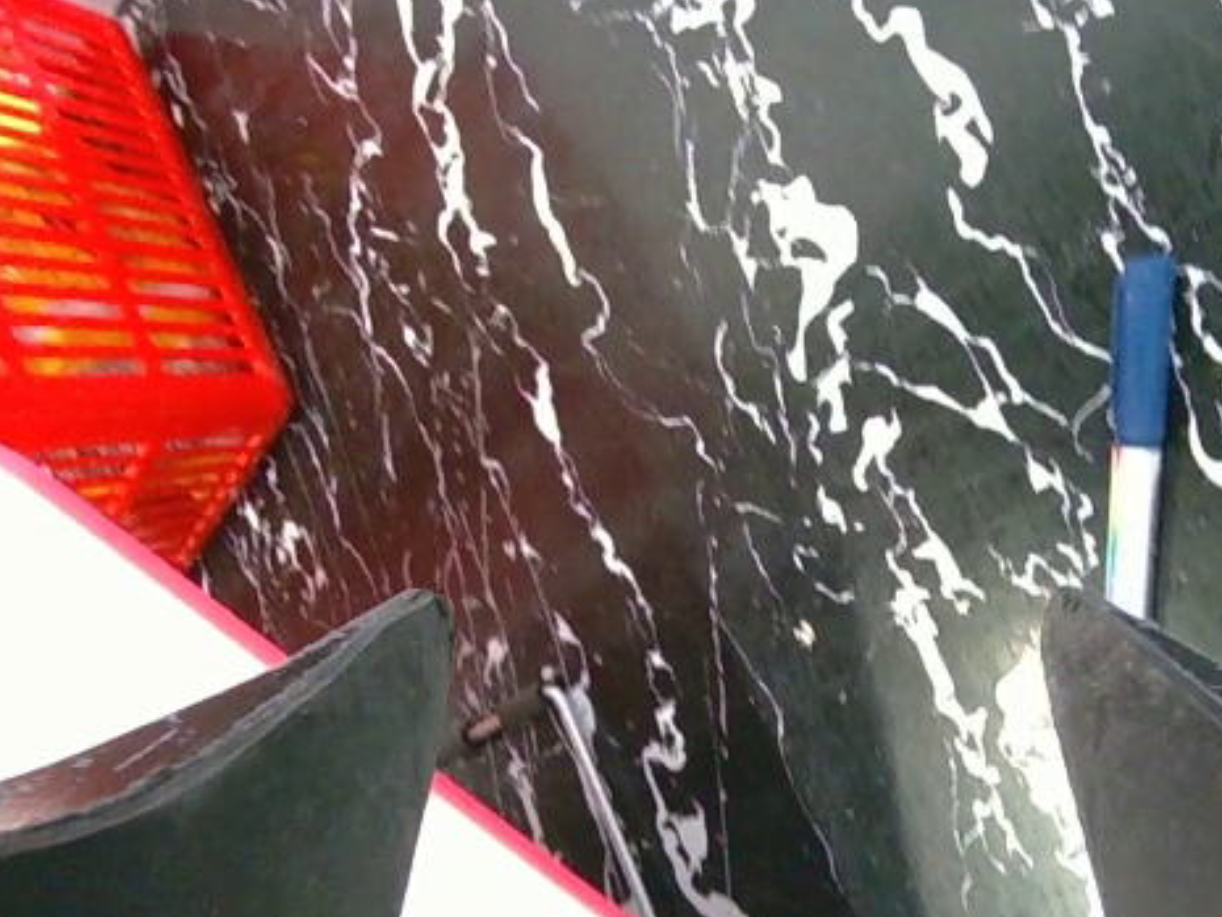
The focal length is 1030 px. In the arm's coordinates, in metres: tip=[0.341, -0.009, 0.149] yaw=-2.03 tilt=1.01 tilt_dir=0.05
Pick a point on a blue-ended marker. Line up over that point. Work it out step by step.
Blue-ended marker: pixel (1144, 316)
Going straight down, the gripper lands at: (1090, 544)
Error right in the image ≈ 0.017 m
Error up in the image ≈ 0.054 m
Image right, in the arm's axes = (cos(yaw), sin(yaw)) = (cos(-2.03), sin(-2.03)) = (-0.443, -0.896)
Image up, in the arm's axes = (-sin(yaw), cos(yaw)) = (0.896, -0.443)
Move = error right × image right + error up × image up = 0.017 × (-0.443, -0.896) + 0.054 × (0.896, -0.443) = (0.041, -0.039) m
Target = tip + move = (0.341, -0.009) + (0.041, -0.039) = (0.382, -0.048) m
Length of the move = √(0.041² + (-0.039)²) = 0.057 m
Lined up before moving (within 0.02 m)? 0.057 ≥ 0.02, so no
